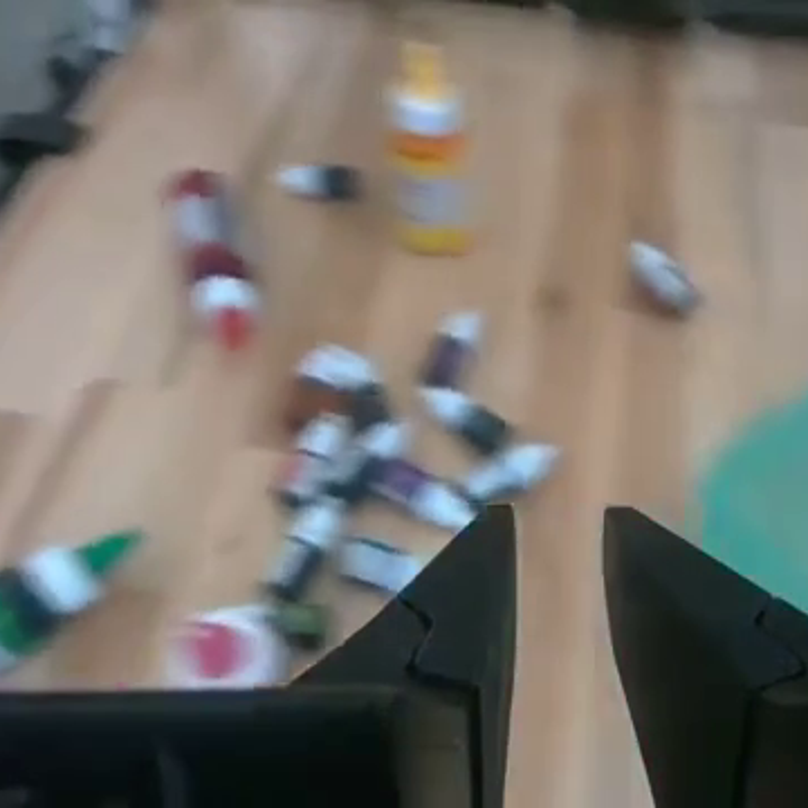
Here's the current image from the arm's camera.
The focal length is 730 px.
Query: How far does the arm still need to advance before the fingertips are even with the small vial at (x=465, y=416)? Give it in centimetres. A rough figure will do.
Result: About 23 cm, forward only.
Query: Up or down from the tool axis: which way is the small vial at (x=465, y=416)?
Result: The gripper should go down.
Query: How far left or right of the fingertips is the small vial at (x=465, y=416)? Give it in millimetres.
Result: That's 22 mm left.
